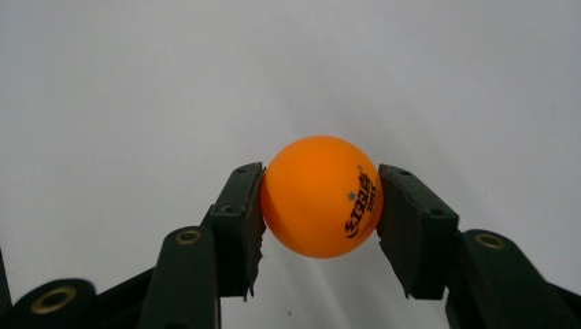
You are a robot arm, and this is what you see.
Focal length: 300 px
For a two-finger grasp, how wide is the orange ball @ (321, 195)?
I'd estimate 1.4 inches.
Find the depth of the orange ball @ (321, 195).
The camera is 3.2 inches from the orange ball @ (321, 195).
